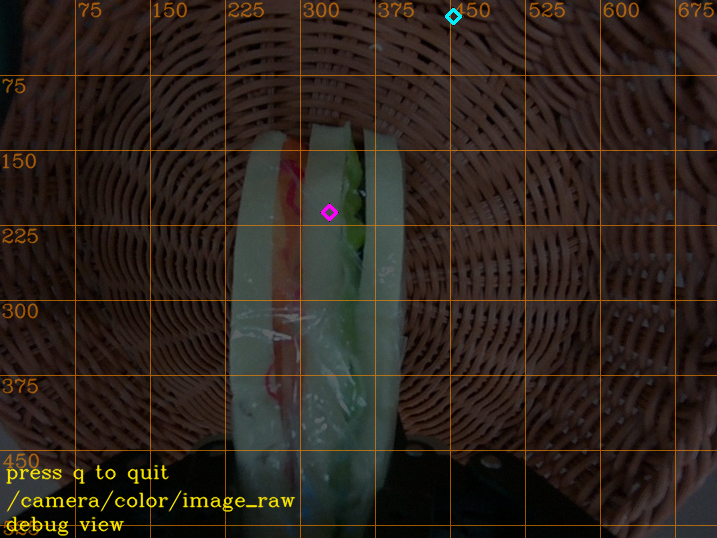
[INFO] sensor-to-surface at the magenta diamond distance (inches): 5
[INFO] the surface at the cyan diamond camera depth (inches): 5
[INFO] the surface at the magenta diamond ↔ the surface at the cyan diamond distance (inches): 3
